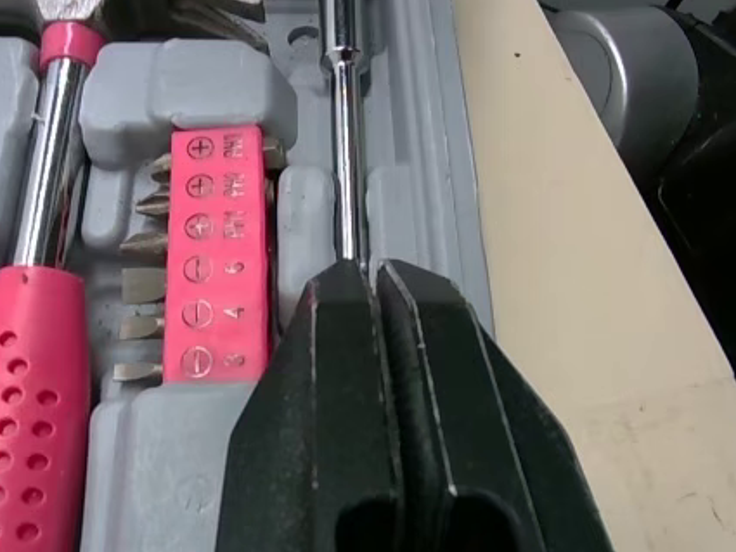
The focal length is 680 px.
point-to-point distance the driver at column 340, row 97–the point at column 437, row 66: 19 mm
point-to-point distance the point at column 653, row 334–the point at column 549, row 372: 23 mm
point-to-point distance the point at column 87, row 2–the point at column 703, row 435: 139 mm
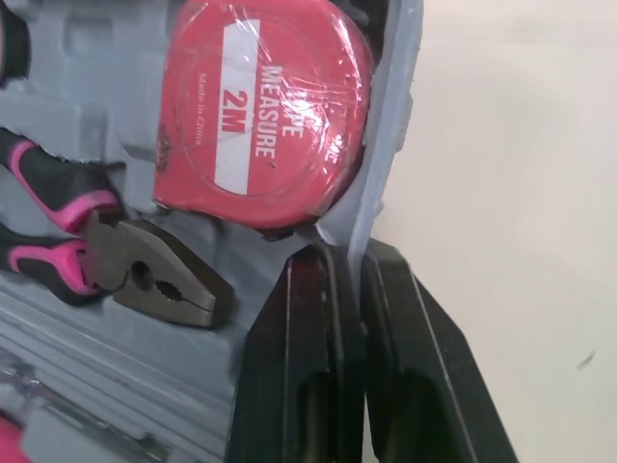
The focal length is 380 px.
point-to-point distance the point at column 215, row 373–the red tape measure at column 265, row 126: 69 mm
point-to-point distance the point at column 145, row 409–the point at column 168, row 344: 22 mm
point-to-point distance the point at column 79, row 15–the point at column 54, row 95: 31 mm
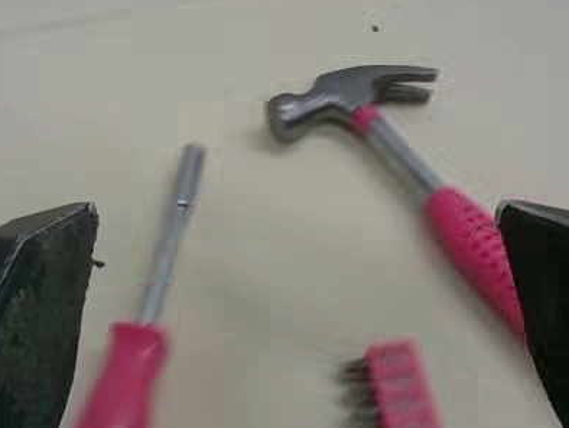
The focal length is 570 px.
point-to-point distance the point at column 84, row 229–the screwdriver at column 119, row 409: 84 mm
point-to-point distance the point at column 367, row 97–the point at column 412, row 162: 43 mm
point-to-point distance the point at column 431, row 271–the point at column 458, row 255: 11 mm
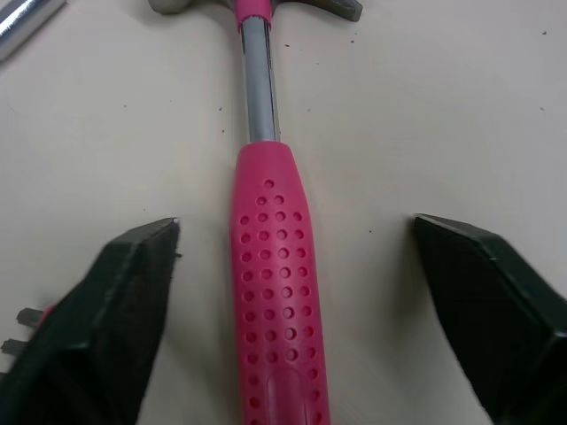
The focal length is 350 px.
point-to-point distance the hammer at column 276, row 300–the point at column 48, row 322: 45 mm
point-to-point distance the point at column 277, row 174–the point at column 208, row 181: 25 mm
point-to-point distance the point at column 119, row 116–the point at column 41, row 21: 53 mm
